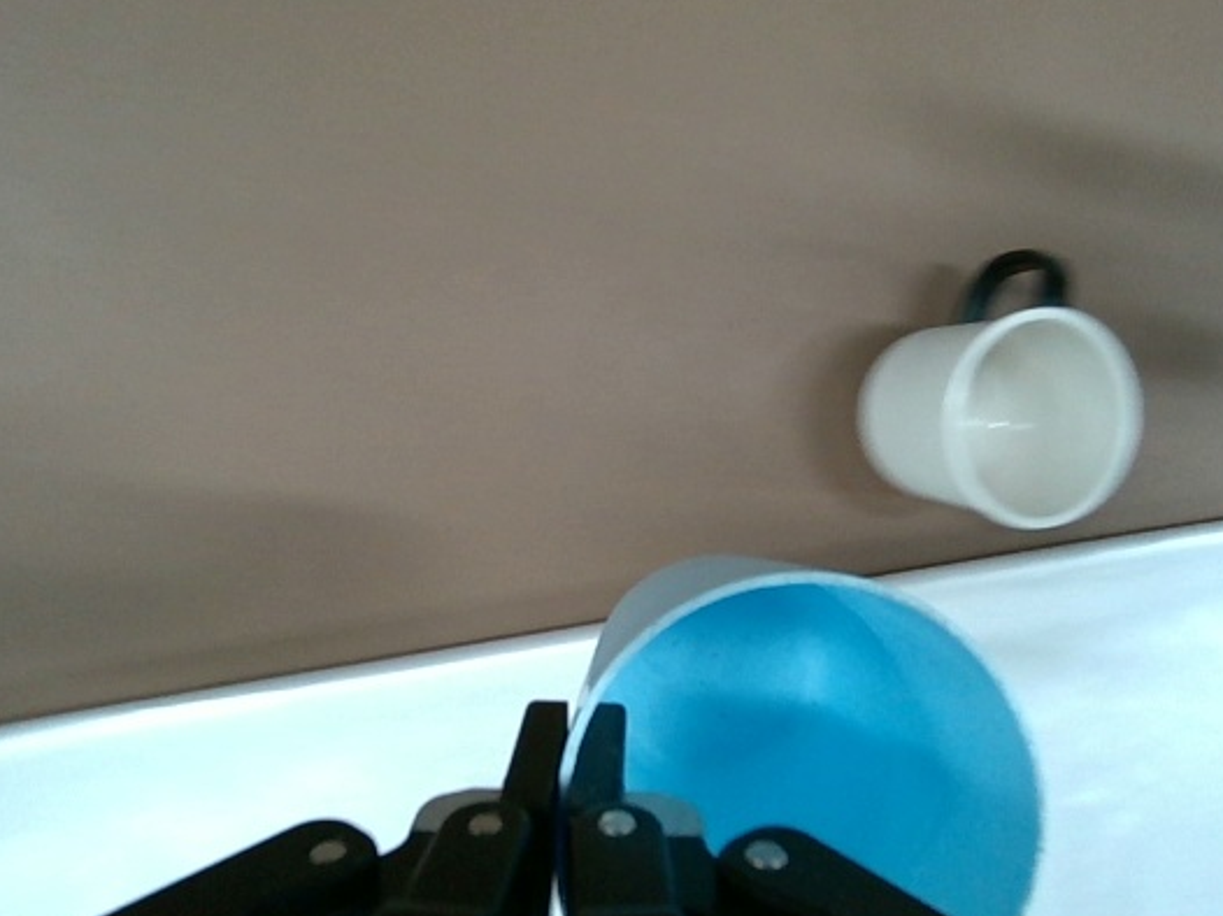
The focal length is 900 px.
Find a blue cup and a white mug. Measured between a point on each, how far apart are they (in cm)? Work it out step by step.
Blue cup: at (796, 696), depth ≈ 19.7 cm
White mug: at (1007, 417), depth ≈ 45.5 cm
Offset in the image plane ≈ 16.9 cm
Depth offset = 45.5 − 19.7 = 25.8 cm
Straight-line distance = √(offset in the image plane² + depth offset²) = √(16.9² + 25.8²) = 30.8 cm
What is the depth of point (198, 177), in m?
0.376
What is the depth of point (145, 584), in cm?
38.1
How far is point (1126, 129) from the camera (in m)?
0.484
